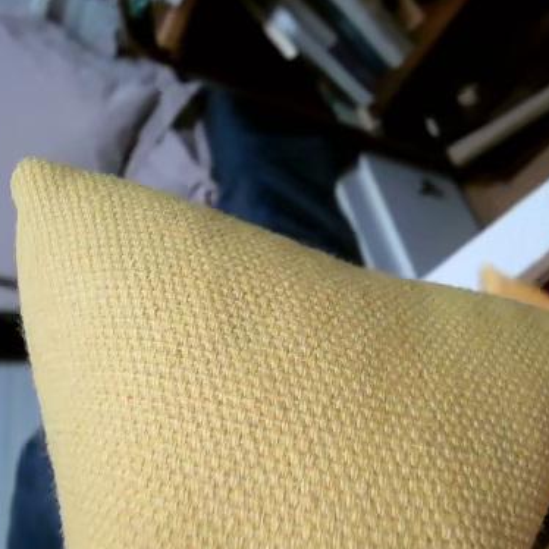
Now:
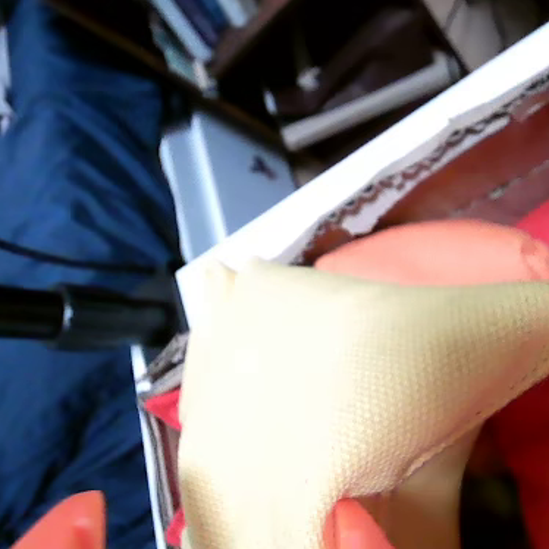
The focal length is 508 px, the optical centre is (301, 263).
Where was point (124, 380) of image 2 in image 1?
hidden
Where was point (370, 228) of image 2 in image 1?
out of view
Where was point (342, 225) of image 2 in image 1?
out of view
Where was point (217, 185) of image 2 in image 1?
[395, 214]
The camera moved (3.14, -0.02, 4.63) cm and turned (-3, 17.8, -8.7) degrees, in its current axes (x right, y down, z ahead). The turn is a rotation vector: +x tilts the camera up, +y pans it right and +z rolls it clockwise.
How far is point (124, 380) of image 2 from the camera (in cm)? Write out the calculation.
Match in image 1: hidden, so can't triangulate
Estimated depth ~ 46.2 cm
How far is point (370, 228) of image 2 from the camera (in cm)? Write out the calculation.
Match in image 1: out of view, so can't triangulate
Estimated depth ~ 14.2 cm
